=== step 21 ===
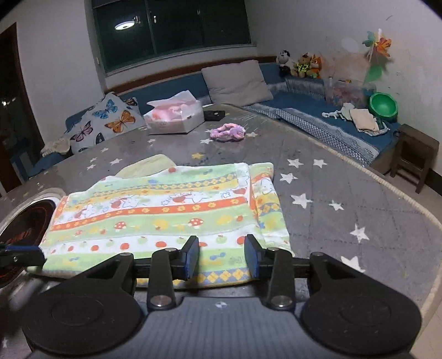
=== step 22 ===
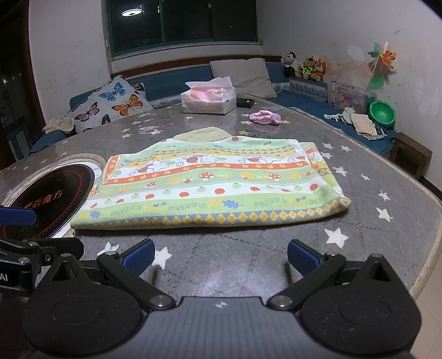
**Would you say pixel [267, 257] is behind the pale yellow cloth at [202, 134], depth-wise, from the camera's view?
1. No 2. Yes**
1. No

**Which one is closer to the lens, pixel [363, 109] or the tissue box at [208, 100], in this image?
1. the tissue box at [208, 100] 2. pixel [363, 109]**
1. the tissue box at [208, 100]

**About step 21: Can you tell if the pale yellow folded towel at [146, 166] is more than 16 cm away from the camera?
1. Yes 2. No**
1. Yes

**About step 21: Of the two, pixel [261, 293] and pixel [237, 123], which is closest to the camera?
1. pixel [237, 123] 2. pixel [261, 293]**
2. pixel [261, 293]

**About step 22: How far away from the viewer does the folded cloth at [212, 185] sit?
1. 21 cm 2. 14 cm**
1. 21 cm

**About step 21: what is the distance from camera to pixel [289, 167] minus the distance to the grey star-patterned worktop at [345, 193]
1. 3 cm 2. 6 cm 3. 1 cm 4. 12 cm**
2. 6 cm

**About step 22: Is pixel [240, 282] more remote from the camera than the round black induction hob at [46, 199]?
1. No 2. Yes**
1. No

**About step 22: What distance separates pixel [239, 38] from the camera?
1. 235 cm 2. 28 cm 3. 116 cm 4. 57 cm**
1. 235 cm

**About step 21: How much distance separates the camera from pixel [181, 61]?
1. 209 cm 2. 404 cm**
1. 209 cm

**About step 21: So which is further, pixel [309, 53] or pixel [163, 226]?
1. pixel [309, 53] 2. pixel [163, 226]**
1. pixel [309, 53]

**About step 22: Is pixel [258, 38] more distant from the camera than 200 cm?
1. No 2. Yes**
2. Yes

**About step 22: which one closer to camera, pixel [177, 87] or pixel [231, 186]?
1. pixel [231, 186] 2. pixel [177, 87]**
1. pixel [231, 186]

